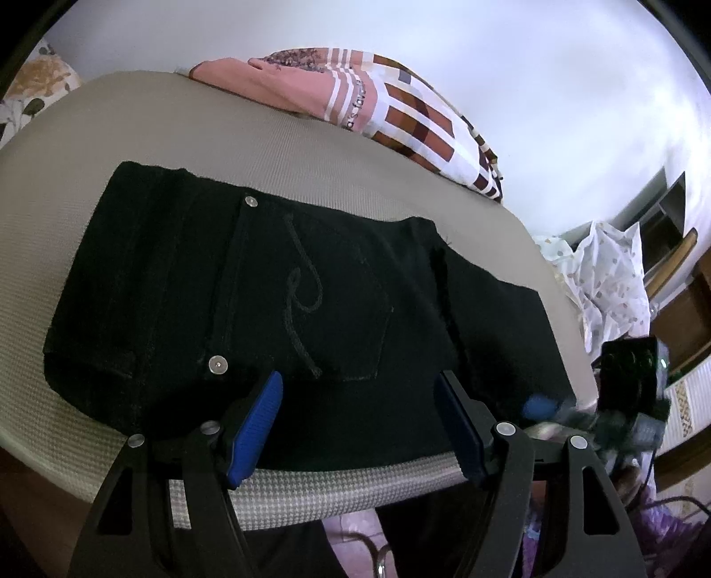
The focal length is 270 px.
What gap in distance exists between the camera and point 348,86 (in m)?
0.341

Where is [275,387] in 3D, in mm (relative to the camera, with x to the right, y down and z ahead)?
(-33, 36, 106)

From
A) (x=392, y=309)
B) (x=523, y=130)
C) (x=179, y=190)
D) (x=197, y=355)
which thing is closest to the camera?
(x=197, y=355)

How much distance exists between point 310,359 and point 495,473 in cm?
11.3

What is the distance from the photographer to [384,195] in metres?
0.334

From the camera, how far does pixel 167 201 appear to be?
13.0cm

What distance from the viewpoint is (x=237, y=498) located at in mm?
102

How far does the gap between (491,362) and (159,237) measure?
28.7cm

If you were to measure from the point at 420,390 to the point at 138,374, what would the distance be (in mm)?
174

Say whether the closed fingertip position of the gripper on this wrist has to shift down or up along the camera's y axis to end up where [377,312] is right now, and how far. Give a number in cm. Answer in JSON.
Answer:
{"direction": "up", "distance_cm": 2.7}

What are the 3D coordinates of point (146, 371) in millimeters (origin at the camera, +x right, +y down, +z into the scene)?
(-97, 33, 96)

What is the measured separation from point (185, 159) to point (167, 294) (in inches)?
7.02

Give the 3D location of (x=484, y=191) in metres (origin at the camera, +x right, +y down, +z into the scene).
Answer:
(0.318, -0.270, 0.584)

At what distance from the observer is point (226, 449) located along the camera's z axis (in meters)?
0.065

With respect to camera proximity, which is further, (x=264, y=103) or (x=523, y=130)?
(x=523, y=130)

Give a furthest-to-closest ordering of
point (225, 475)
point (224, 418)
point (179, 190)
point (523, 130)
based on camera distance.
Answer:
point (523, 130)
point (179, 190)
point (224, 418)
point (225, 475)

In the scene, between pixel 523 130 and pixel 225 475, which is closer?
pixel 225 475

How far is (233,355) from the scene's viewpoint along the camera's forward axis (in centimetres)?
12.5

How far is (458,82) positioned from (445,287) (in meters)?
0.588

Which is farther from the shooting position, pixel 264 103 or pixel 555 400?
pixel 264 103

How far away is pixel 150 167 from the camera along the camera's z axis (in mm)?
130

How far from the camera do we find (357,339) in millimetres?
176

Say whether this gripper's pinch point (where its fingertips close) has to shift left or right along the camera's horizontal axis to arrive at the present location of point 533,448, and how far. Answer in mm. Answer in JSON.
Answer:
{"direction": "right", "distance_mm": 53}

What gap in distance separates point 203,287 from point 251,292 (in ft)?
0.091

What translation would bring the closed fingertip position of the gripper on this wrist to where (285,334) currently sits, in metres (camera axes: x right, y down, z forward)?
(-0.039, -0.017, 0.017)

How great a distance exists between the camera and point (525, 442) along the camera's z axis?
0.063 m

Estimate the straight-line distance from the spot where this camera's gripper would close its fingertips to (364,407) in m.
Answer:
0.035
